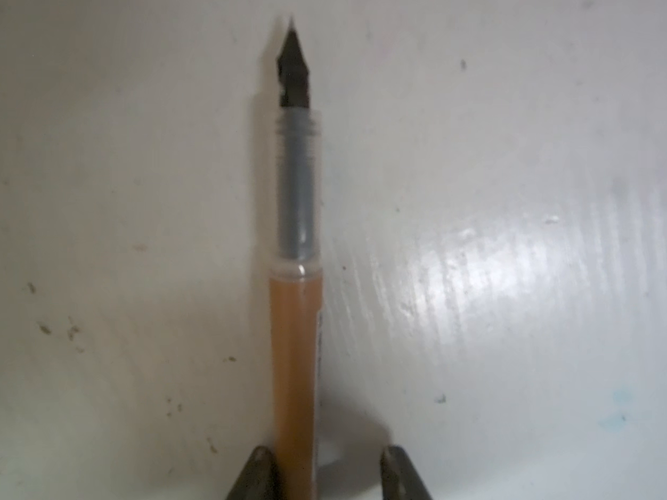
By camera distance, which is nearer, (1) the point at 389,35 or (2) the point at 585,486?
(1) the point at 389,35

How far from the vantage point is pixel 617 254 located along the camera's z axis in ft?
0.27

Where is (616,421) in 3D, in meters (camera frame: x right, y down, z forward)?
(0.076, 0.043, 0.094)

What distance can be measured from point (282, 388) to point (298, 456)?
0.02 meters

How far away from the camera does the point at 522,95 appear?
0.245 feet

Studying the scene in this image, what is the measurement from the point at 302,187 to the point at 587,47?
0.206ft

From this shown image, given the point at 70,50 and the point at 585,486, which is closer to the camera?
the point at 70,50

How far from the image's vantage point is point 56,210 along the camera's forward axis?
77 mm

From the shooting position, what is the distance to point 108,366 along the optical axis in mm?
86

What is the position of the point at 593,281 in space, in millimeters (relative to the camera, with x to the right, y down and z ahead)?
(62, 7, 85)

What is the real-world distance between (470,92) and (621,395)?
83mm

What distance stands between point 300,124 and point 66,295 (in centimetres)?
6.5

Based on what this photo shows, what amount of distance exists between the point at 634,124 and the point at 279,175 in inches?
2.98

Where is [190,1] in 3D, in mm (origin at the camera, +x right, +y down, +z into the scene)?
(-27, -44, 69)

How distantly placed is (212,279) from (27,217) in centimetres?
4.1

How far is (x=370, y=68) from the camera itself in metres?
0.07

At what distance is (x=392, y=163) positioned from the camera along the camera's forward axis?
0.08m

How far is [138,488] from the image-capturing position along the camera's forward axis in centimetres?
9.5

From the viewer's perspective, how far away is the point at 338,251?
8.2 centimetres

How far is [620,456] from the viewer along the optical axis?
0.10 m
